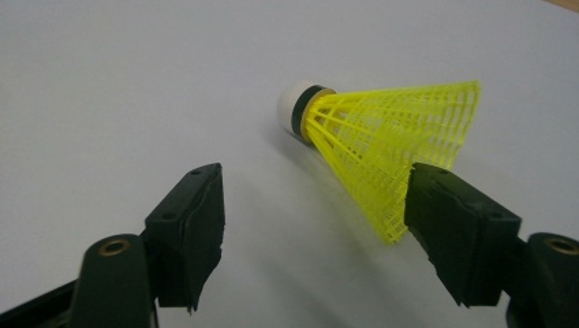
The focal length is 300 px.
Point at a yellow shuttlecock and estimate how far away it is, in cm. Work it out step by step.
Location: (354, 138)
Edge pixels: (378, 90), (379, 233)
Size in pixels = √((379 − 378)² + (233 − 90)²) = 143 px
True size ≈ 5.7 cm
Depth = focal length × true size ÷ size in pixels = 300 × 5.7 ÷ 143 = 12.0 cm
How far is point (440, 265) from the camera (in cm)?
7.9
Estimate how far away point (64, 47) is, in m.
0.184
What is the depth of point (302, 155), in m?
0.146
